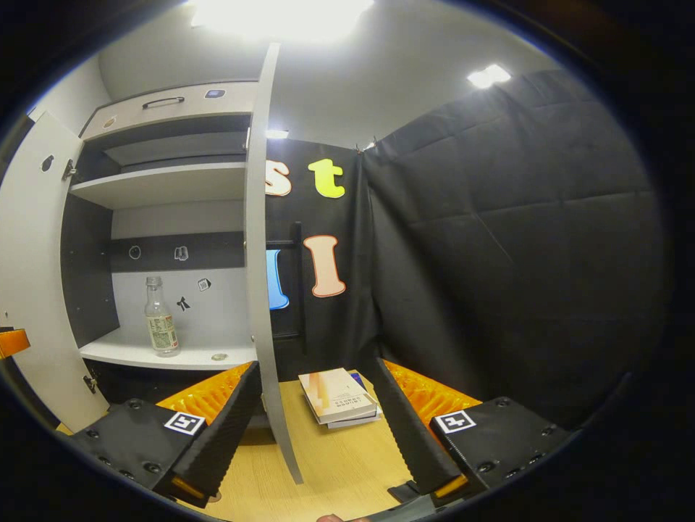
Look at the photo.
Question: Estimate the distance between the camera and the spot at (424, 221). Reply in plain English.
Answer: The spot at (424, 221) is at a depth of 38.1 in.

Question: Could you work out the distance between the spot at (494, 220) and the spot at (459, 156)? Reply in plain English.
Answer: The spot at (494, 220) and the spot at (459, 156) are 12.0 in apart.

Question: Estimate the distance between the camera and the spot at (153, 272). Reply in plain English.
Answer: The spot at (153, 272) has a depth from the camera of 22.1 in.

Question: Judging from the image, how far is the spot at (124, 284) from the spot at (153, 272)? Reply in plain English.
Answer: As the crow flies, the spot at (124, 284) to the spot at (153, 272) is 5.1 in.

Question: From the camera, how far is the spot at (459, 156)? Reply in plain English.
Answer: In camera coordinates, the spot at (459, 156) has a depth of 30.0 in.

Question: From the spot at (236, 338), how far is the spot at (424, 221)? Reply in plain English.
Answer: In the real scene, the spot at (236, 338) and the spot at (424, 221) are separated by 34.1 in, point to point.

